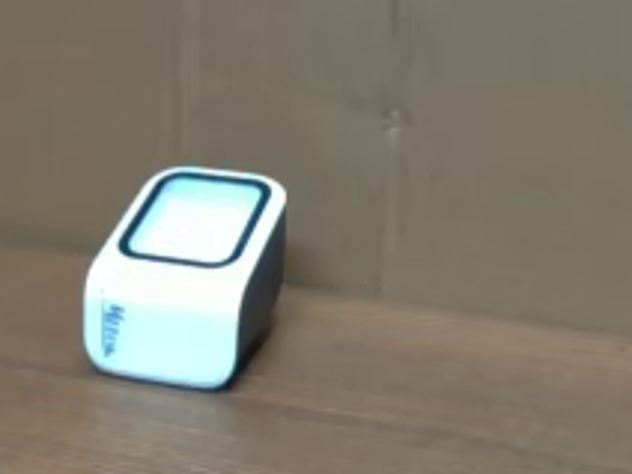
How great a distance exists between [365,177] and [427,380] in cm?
16.0

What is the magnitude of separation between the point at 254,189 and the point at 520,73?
177 mm

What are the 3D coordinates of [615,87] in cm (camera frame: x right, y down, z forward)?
(18.0, -8.8, 57.9)

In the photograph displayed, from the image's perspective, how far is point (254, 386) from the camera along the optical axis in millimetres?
538

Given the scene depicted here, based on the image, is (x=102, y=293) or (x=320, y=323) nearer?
(x=102, y=293)

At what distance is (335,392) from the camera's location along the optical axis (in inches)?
20.98

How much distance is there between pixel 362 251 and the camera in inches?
26.23

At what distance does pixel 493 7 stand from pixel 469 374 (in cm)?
22.1

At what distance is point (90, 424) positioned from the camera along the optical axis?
49.6cm

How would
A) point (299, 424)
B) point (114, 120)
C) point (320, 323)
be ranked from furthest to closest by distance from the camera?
point (114, 120) → point (320, 323) → point (299, 424)

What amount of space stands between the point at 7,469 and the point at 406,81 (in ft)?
1.098

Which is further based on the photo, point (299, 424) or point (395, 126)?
point (395, 126)

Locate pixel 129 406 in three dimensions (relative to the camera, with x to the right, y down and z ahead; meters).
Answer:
(-0.098, 0.091, 0.514)

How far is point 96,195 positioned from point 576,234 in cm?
34.7

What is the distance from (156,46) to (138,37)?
1.4cm

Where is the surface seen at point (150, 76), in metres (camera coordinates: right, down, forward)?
(-0.112, -0.108, 0.683)

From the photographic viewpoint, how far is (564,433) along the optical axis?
0.495 meters

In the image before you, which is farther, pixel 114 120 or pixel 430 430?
pixel 114 120

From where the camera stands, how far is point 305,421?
504 millimetres

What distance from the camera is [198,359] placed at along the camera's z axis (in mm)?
528

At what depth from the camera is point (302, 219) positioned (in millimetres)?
675

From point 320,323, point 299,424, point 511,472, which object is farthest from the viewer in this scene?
point 320,323

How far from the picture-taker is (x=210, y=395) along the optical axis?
53.0cm
